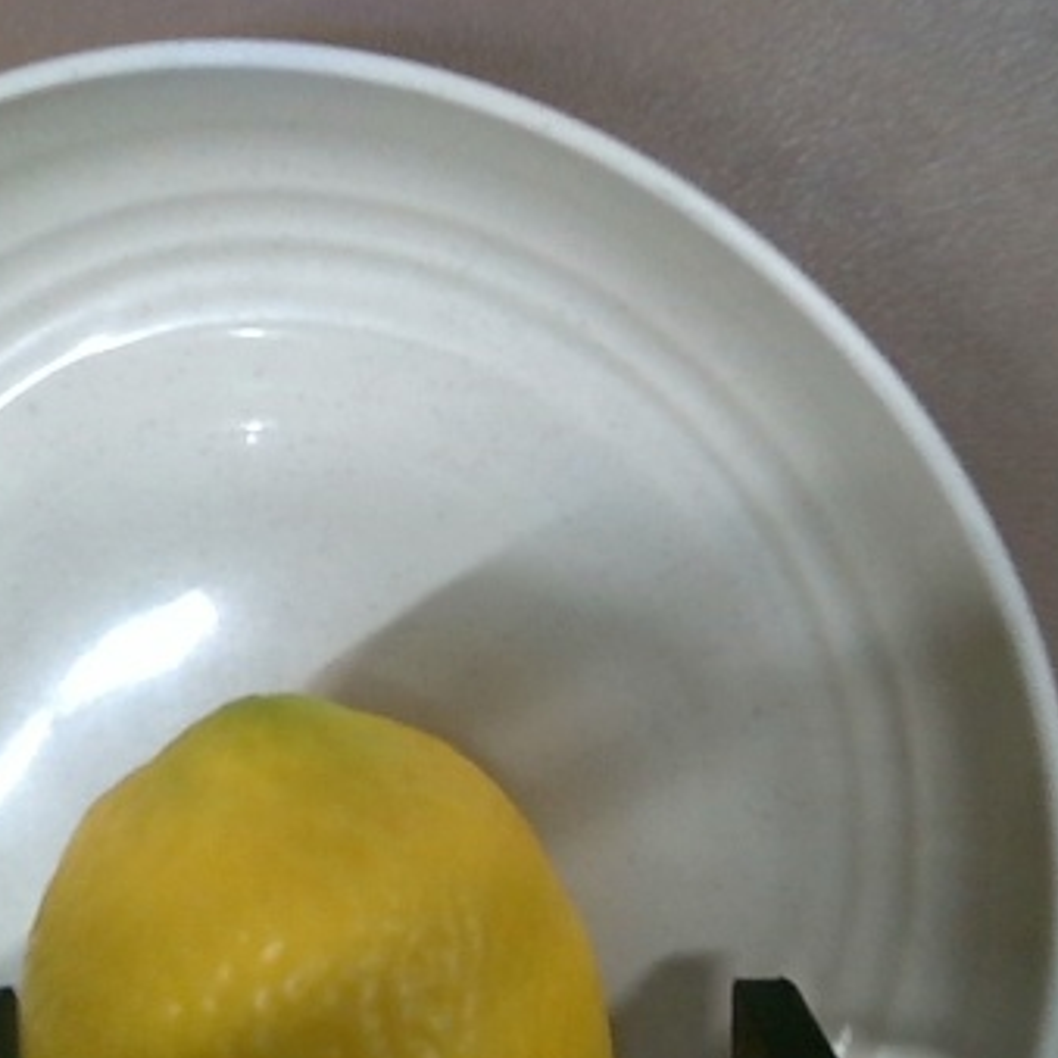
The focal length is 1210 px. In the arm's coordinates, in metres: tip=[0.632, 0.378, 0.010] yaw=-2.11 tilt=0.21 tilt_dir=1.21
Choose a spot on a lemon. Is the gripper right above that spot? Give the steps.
Lemon: at (319, 1012)
Spot straight below the gripper: (396, 970)
Error right in the image ≈ 0.009 m, after correcting for the viewing angle (in raw pixels, the point is left of the landing spot)
Error up in the image ≈ 0.028 m, after correcting for the viewing angle (in raw pixels, the point is below the landing spot)
Image right, in the arm's axes = (cos(yaw), sin(yaw)) = (cos(-2.11), sin(-2.11)) = (-0.513, -0.858)
Image up, in the arm's axes = (-sin(yaw), cos(yaw)) = (0.858, -0.513)
Move = error right * image right + error up * image up = 0.009 * (-0.513, -0.858) + 0.028 * (0.858, -0.513) = (0.019, -0.022) m
Target = tip + move = (0.632, 0.378) + (0.019, -0.022) = (0.651, 0.356) m
Length of the move = sqrt(0.019^2 + (-0.022)^2) = 0.029 m
Lined up (within 0.02 m)? 0.029 >= 0.02, so no
